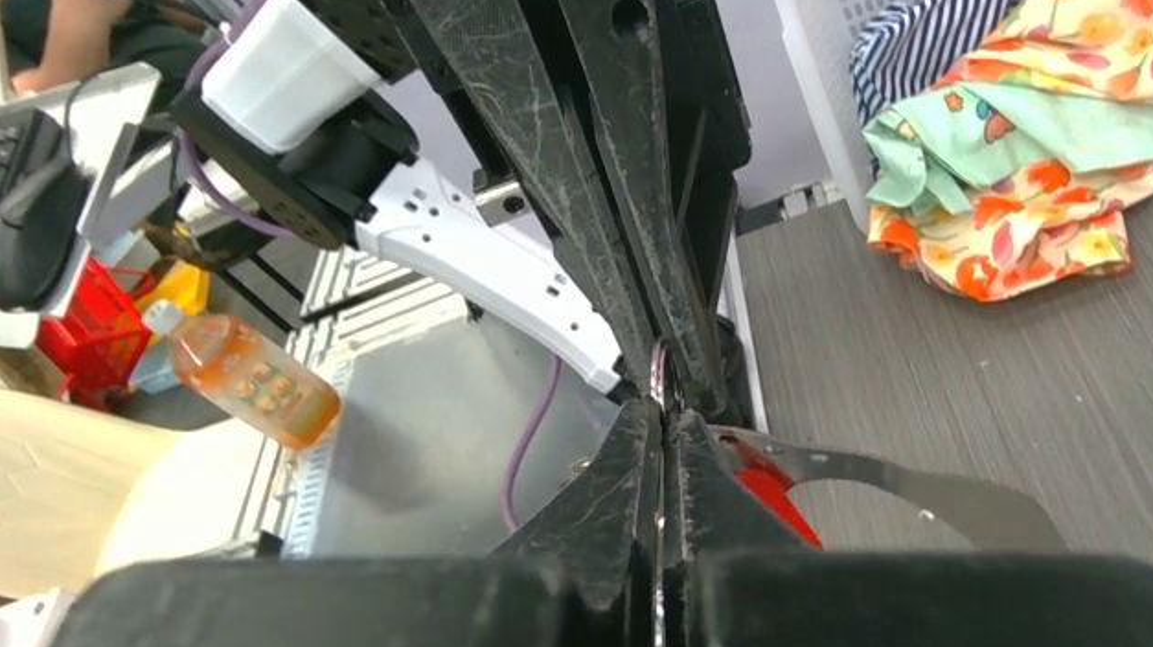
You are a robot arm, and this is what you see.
I'm curious, is the orange bottle wider than 100 millimetres?
(A) No
(B) Yes
A
Which lateral direction should the orange bottle be displaced in so that it is horizontally centred in the frame, the camera remaining stationary?
(A) left
(B) right
B
